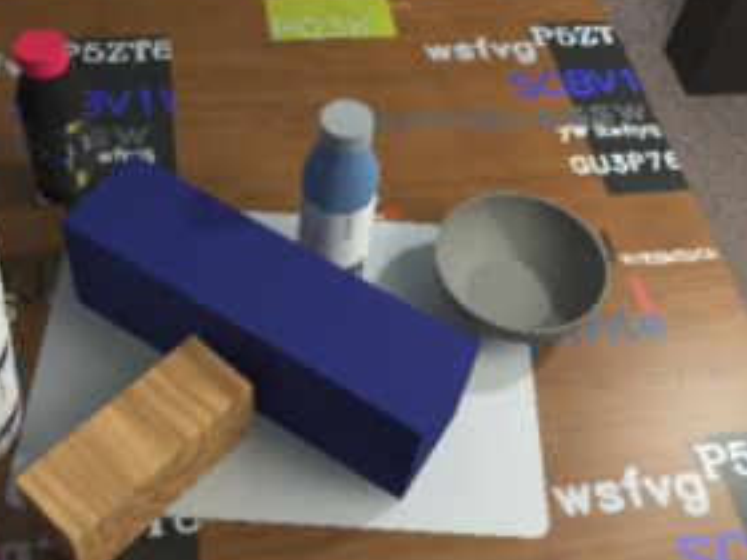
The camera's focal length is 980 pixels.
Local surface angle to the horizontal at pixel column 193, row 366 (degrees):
0
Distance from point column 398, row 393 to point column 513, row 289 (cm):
17.8
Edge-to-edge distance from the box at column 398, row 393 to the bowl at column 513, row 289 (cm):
4.5
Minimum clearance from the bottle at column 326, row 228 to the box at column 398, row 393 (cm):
2.8
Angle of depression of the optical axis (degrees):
53
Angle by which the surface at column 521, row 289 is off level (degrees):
0
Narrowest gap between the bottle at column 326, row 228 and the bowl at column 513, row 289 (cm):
4.3
